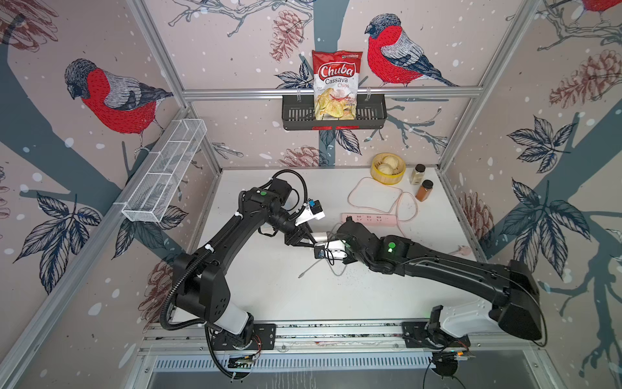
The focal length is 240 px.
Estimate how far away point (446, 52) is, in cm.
86.0
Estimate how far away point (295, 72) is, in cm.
92.2
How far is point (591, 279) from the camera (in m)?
0.601
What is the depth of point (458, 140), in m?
1.112
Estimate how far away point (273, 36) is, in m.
0.826
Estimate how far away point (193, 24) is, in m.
0.780
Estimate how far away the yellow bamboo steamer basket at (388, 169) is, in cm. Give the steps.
True size ≈ 17.9 cm
Edge pixels: (370, 169), (405, 169)
Apparent size = 405 - 370 = 35 px
Distance = focal length · true size / apparent size = 240 · 17.9 / 35 = 122.7 cm
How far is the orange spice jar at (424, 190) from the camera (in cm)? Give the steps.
True size ≈ 11.3 cm
Edge pixels: (418, 201), (430, 179)
Apparent size = √((430 - 418)² + (201 - 179)²) = 25 px
Distance = focal length · true size / apparent size = 240 · 11.3 / 25 = 108.5 cm
